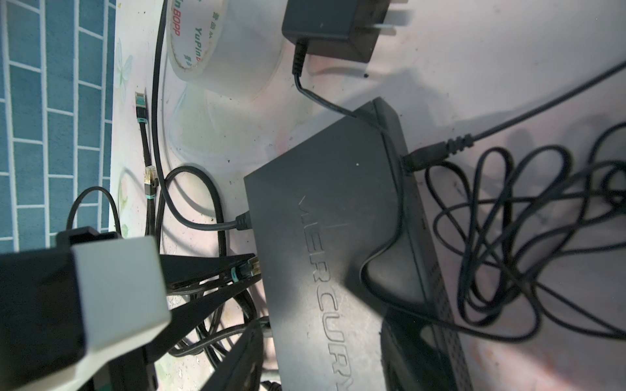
the small black cube-shaped power adapter located at (331,25) relative to gripper - right: 0.8 centimeters; up: 11.2 centimeters; forward: 7.0 centimeters
